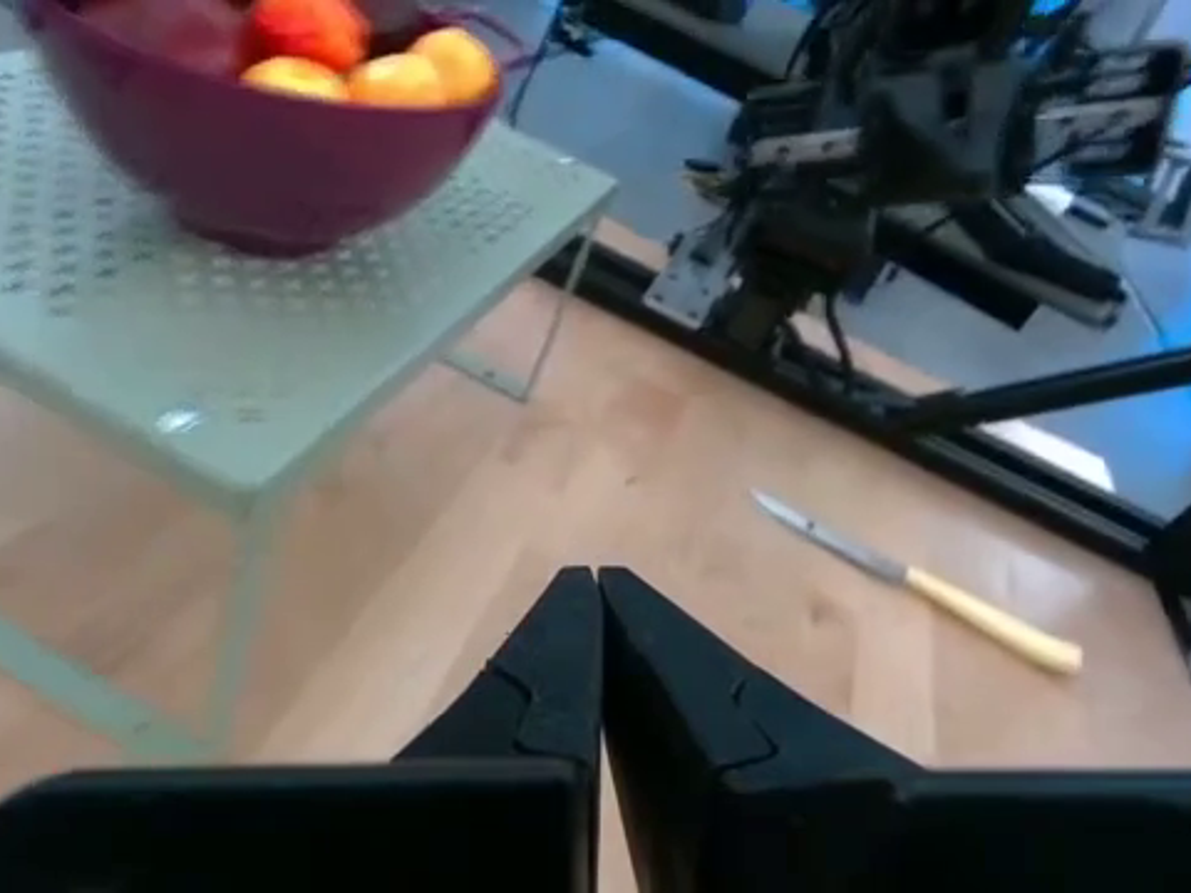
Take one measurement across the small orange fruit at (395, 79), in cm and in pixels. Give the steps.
Actual size ≈ 2.7 cm
Edges: (348, 79), (442, 79)
Apparent size = 442 − 348 = 94 px
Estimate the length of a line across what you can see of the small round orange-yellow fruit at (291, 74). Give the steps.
Actual size ≈ 2.5 cm
Edges: (251, 67), (343, 85)
Apparent size = √((343 − 251)² + (85 − 67)²) = 94 px
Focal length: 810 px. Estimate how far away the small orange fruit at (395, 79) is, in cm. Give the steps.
Distance from the camera = focal length × actual size ÷ apparent size = 810 × 2.7 ÷ 94 = 23.3 cm
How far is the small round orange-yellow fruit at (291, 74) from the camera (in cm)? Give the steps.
Distance from the camera = focal length × actual size ÷ apparent size = 810 × 2.5 ÷ 94 = 21.5 cm
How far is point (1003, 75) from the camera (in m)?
0.34
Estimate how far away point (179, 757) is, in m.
0.29
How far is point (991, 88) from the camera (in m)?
0.34
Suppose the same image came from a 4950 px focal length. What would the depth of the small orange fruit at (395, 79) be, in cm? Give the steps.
Distance from the camera = focal length × actual size ÷ apparent size = 4950 × 2.7 ÷ 94 = 142.2 cm
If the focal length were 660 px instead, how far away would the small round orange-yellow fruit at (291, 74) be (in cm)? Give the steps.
Distance from the camera = focal length × actual size ÷ apparent size = 660 × 2.5 ÷ 94 = 17.6 cm
